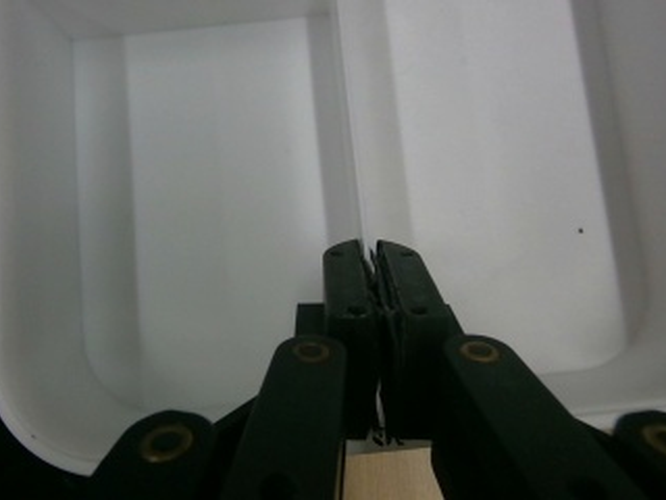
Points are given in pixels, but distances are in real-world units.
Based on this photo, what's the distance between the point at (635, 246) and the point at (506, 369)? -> Estimated: 13.4 centimetres.
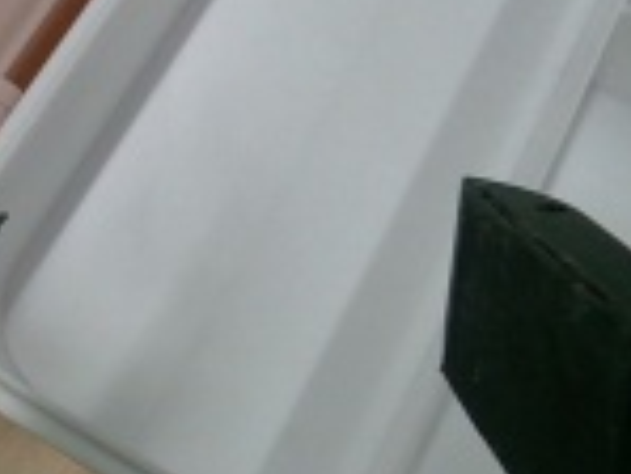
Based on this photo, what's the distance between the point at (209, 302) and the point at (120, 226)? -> Estimated: 2.2 centimetres.
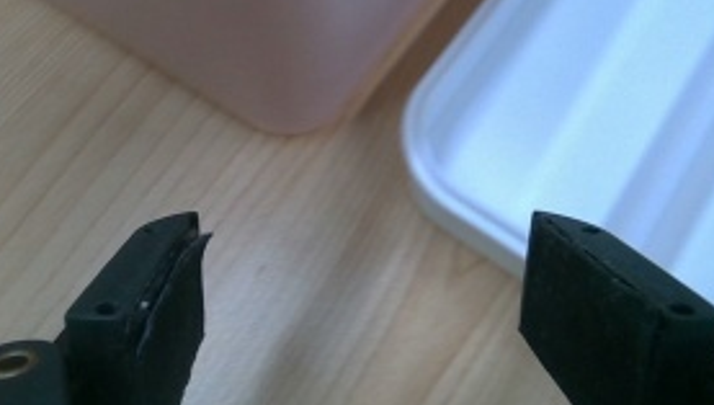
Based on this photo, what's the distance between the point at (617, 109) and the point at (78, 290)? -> Estimated: 18.2 centimetres.
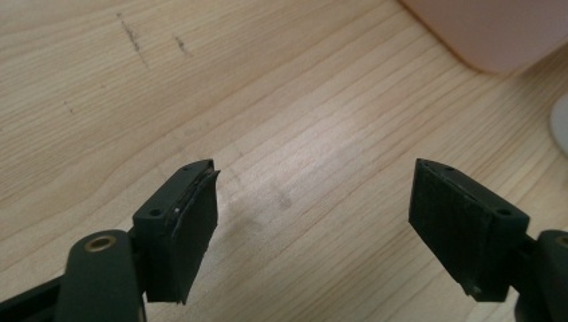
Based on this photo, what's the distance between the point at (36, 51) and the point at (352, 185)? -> Estimated: 18.0 centimetres.
